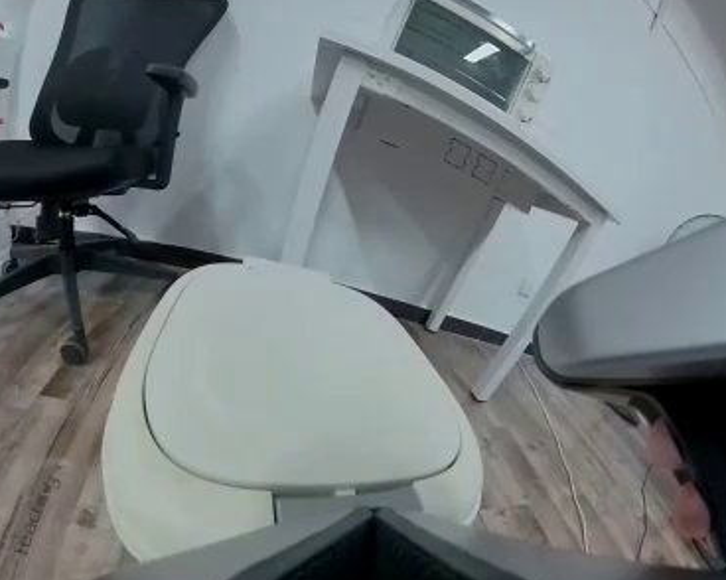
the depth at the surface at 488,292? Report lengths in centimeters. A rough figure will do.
~143 centimeters.
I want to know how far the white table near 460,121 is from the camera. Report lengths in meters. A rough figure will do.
~0.58 meters.
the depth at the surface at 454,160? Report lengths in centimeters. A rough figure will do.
~82 centimeters.
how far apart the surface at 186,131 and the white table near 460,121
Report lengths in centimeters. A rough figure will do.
~89 centimeters.
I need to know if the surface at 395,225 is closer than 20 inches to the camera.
No.
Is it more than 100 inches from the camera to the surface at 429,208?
No.
